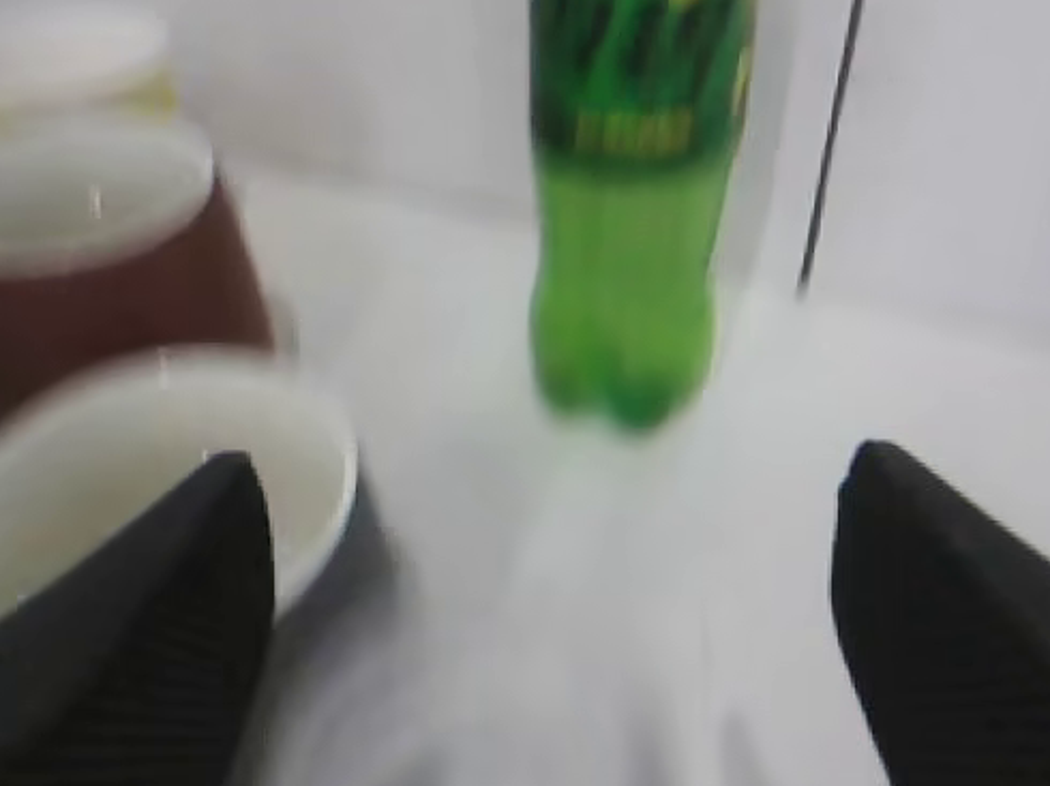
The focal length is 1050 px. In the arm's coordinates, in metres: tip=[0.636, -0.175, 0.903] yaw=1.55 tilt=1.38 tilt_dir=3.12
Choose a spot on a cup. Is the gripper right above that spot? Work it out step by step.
Cup: pixel (48, 300)
Where the gripper would land: below the picture
Gap right in the picture ≈ -0.123 m
Gap up in the picture ≈ 0.132 m
Picture right, in the arm's axes = (cos(yaw), sin(yaw)) = (cos(1.55), sin(1.55)) = (0.021, 1.000)
Picture up, in the arm's axes = (-sin(yaw), cos(yaw)) = (-1.000, 0.021)
Move = gap right × picture right + gap up × picture up = -0.123 × (0.021, 1.000) + 0.132 × (-1.000, 0.021) = (-0.135, -0.120) m
Target = tip + move = (0.636, -0.175) + (-0.135, -0.120) = (0.501, -0.295) m
Length of the move = √((-0.135)² + (-0.120)²) = 0.181 m
Lined up (within 0.02 m)? 0.181 ≥ 0.02, so no
